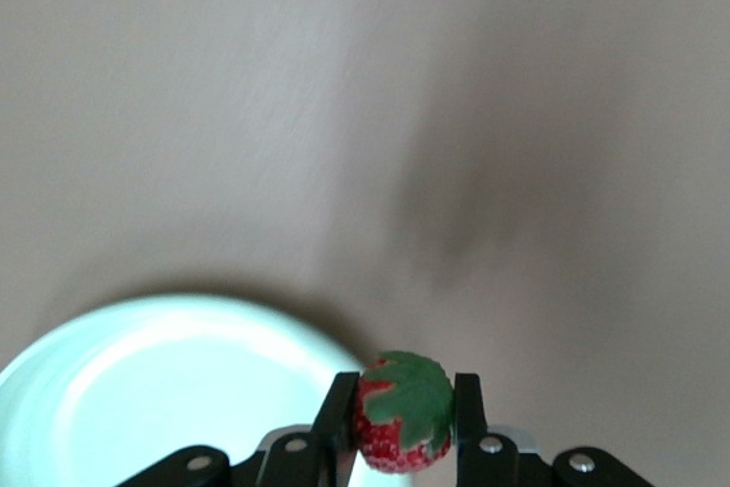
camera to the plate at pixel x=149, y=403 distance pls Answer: about 251 mm
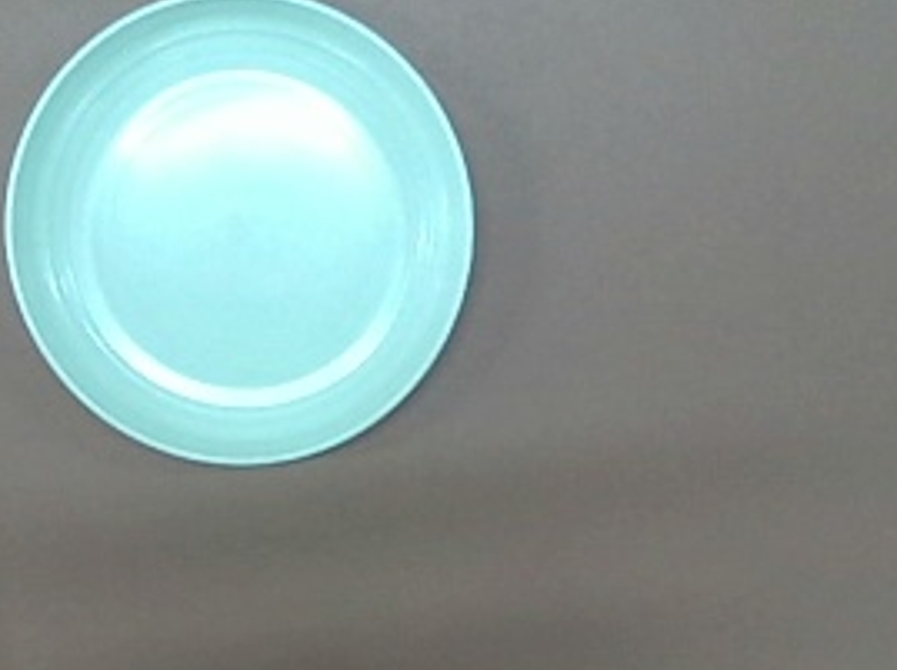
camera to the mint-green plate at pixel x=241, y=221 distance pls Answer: about 563 mm
